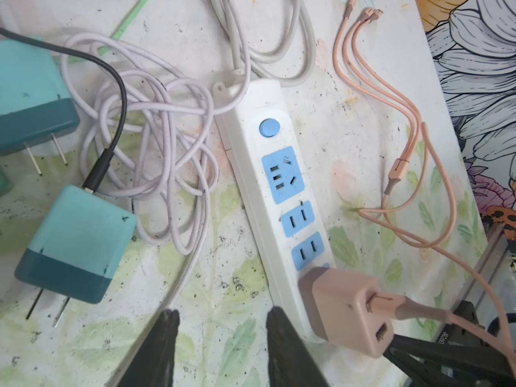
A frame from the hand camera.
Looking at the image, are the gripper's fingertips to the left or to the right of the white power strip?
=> Left
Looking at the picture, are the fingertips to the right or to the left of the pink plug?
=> Left
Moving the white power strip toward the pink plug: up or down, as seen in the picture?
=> Down
